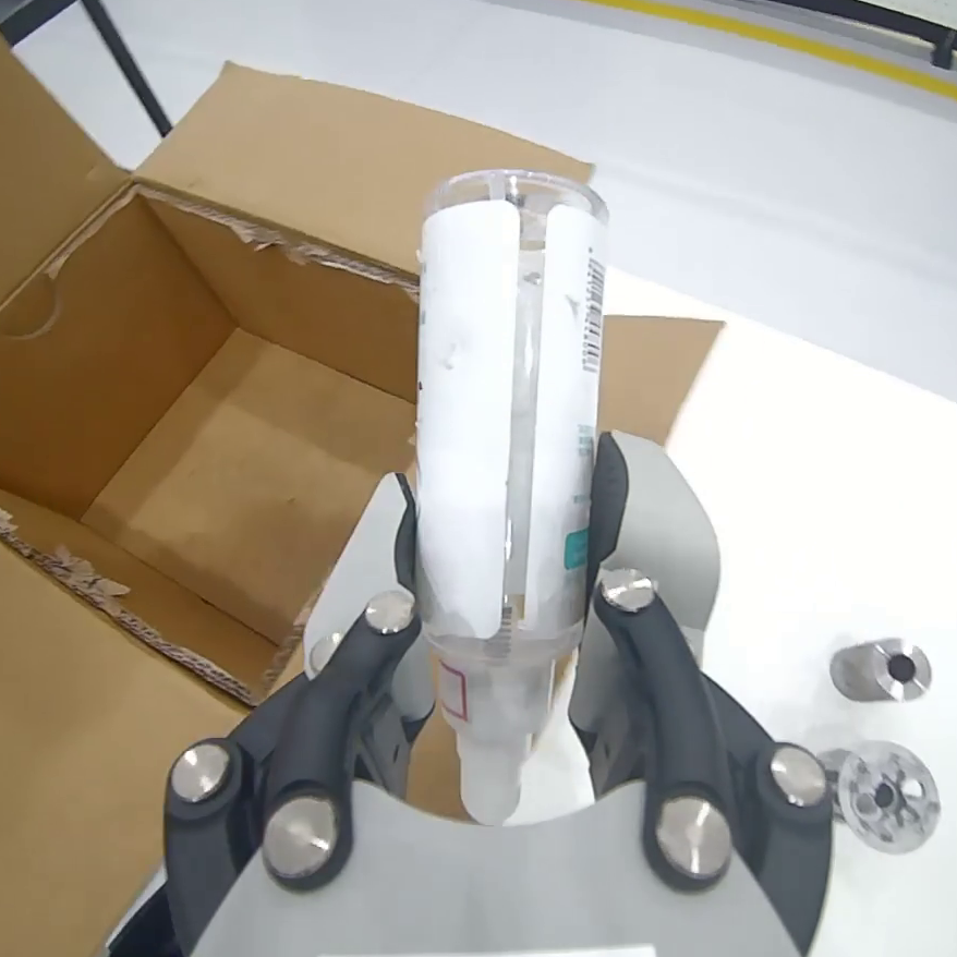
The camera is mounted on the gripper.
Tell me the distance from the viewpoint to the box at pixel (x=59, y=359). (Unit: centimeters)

37.1 centimeters

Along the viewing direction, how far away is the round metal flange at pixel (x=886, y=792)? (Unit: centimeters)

28.5 centimeters

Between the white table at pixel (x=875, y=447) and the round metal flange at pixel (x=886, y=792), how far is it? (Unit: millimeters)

252 millimeters

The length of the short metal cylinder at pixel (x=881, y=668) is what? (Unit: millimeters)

61 millimeters

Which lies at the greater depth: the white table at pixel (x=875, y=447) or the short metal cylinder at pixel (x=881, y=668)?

The white table

